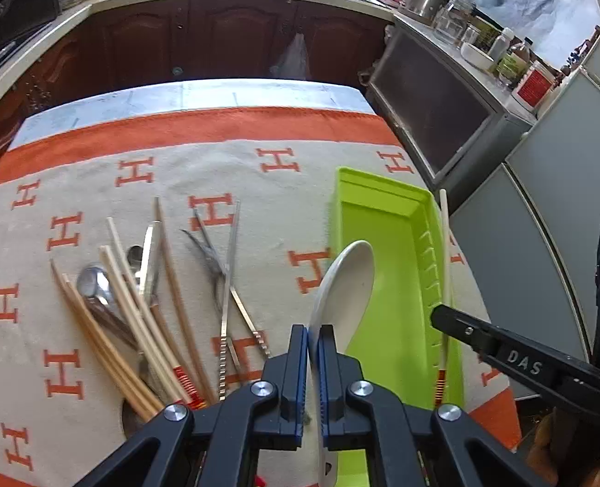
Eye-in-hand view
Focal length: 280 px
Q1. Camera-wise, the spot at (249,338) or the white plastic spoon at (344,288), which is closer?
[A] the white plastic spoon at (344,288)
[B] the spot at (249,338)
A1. A

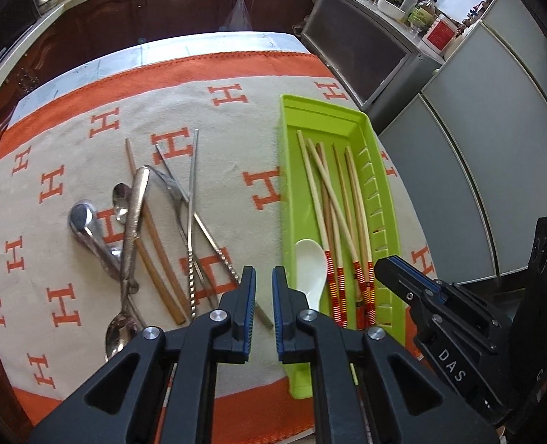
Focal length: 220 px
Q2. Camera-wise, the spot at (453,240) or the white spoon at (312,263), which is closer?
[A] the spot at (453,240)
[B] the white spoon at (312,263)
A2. B

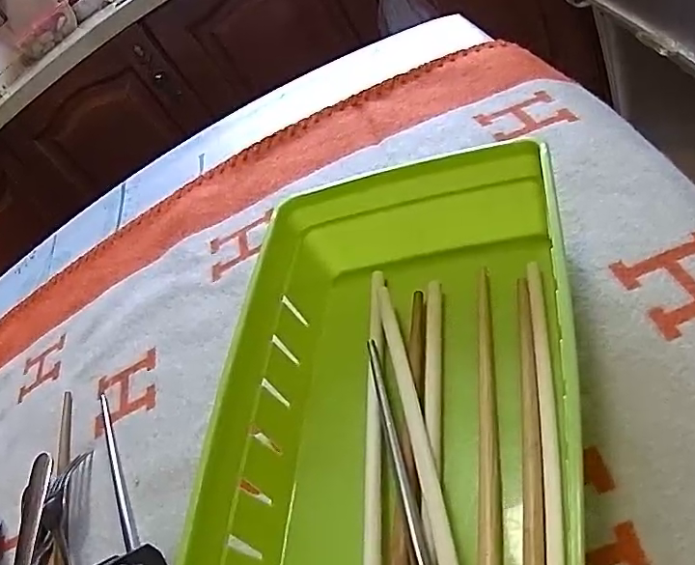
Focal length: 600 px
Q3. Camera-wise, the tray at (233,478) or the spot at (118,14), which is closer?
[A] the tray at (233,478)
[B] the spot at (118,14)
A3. A

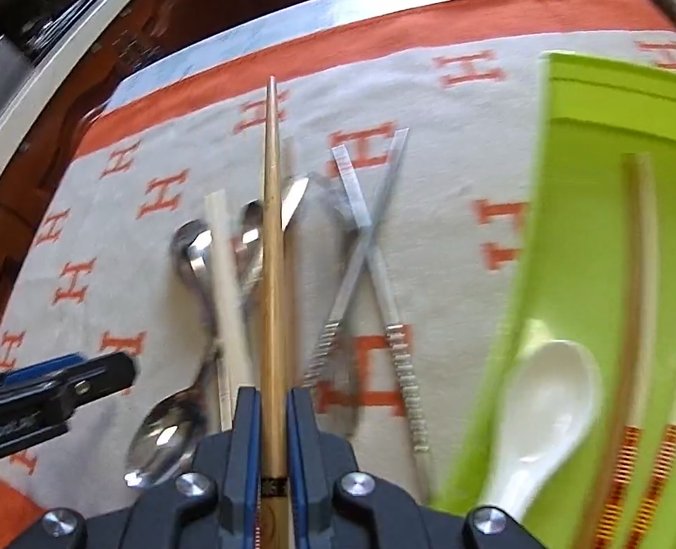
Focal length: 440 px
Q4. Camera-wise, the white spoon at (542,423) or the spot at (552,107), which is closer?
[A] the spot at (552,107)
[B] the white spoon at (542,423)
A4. B

